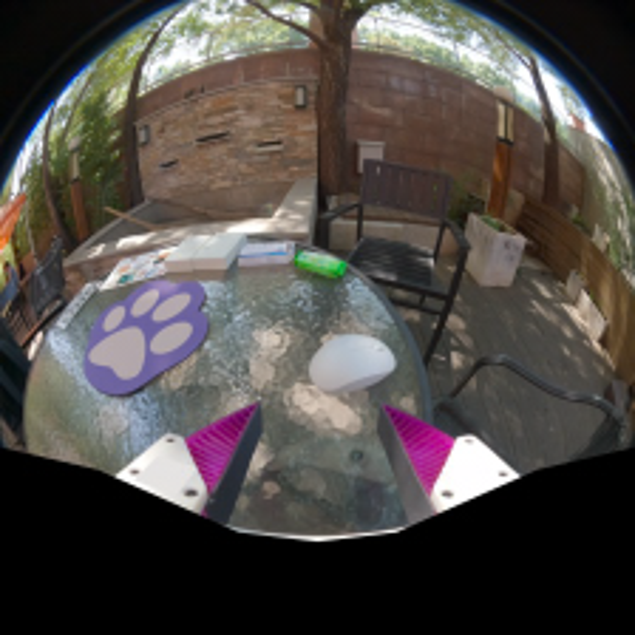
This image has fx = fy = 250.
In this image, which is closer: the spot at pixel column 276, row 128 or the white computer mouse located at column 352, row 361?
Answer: the white computer mouse located at column 352, row 361
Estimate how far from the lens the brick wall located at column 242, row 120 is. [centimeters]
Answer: 213.3cm
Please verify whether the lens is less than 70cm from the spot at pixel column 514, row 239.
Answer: no
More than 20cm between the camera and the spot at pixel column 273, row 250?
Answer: yes
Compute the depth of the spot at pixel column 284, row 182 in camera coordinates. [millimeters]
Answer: 2678mm
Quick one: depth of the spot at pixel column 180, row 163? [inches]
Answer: 95.3in
